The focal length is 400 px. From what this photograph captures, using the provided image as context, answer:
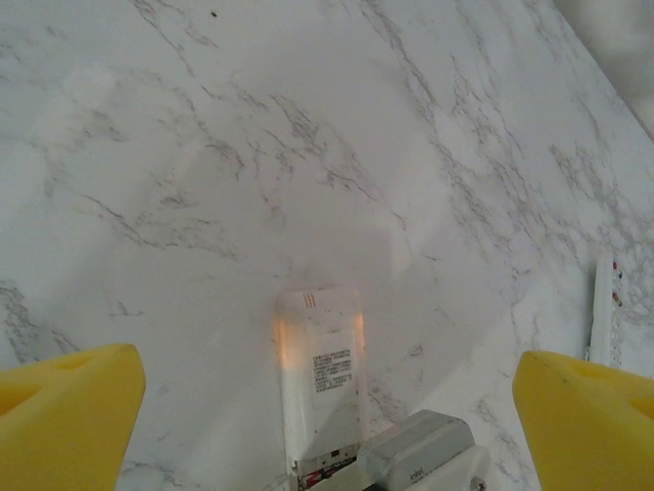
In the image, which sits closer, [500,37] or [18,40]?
[18,40]

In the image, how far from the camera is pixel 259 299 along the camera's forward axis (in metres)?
0.236

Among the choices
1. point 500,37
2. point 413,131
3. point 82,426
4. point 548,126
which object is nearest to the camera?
point 82,426

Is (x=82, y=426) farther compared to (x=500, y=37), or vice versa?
(x=500, y=37)

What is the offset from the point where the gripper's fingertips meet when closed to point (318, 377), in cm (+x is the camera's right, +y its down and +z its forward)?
(-0.5, 4.8, 13.5)

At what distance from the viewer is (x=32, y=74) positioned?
18.8 cm

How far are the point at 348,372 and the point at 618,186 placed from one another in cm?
45.1

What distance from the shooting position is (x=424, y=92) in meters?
0.325

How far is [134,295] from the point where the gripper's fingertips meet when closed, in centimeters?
14.4

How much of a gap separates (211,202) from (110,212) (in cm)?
5.1

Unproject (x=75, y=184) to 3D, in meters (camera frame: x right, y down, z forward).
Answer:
(-0.122, -0.029, 0.193)

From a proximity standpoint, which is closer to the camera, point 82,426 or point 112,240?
point 82,426

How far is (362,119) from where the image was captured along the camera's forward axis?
0.288 metres

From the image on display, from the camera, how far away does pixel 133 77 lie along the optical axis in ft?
0.693

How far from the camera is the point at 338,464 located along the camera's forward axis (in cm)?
23.6

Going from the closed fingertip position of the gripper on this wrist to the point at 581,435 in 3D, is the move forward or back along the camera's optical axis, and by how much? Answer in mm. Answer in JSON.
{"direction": "back", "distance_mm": 23}

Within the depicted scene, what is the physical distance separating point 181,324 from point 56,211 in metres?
0.081

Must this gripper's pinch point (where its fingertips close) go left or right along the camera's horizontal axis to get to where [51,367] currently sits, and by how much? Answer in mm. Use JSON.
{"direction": "left", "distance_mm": 56}

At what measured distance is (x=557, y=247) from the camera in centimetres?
40.4

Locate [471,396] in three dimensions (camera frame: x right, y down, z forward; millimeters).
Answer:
(117, 122, 319)

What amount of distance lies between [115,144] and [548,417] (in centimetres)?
21.4

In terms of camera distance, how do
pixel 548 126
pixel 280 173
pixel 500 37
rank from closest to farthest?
pixel 280 173 → pixel 500 37 → pixel 548 126

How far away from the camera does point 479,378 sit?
32.6 centimetres

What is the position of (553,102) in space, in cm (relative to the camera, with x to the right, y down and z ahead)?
(24.6, -15.2, 42.7)

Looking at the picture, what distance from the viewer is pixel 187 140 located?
8.76 inches

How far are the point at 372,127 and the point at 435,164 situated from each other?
6.6 centimetres

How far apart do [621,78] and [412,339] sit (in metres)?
0.473
